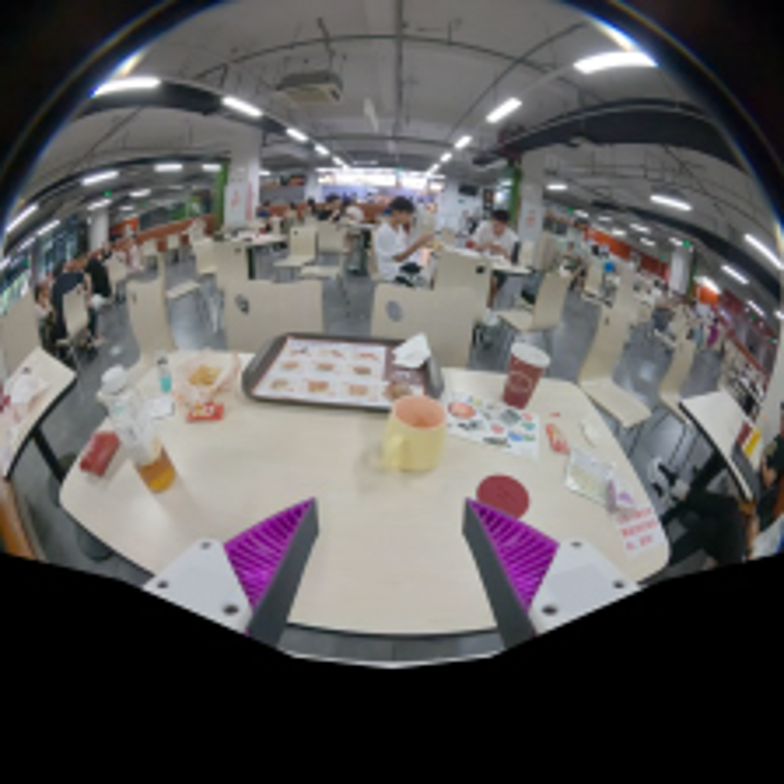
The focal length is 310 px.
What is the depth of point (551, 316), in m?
1.955
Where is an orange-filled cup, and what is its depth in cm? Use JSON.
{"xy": [418, 435], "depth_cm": 43.1}
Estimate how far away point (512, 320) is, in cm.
207.3
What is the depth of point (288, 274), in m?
4.085
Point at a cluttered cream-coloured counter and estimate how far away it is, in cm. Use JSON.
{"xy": [351, 474], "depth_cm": 46.1}
